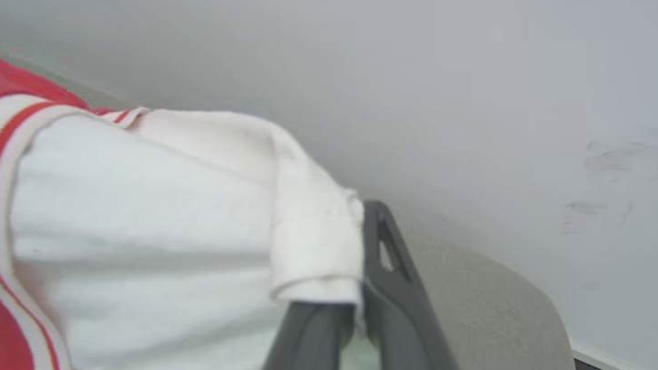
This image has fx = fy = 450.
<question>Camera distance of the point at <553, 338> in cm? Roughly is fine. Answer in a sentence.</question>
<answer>The point at <553, 338> lies at roughly 48 cm from the camera.</answer>
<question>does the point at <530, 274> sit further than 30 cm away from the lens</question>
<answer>Yes.</answer>
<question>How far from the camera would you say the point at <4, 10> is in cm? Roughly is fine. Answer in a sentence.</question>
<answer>The distance between the lens and the point at <4, 10> is 68 cm.</answer>
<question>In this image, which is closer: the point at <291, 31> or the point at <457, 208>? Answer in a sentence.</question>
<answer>Looking at the point at <291, 31> and the point at <457, 208>, what sits nearer the lens is the point at <291, 31>.</answer>
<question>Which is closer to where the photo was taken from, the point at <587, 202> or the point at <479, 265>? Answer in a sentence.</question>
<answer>Of the point at <587, 202> and the point at <479, 265>, nearest the camera position is the point at <479, 265>.</answer>
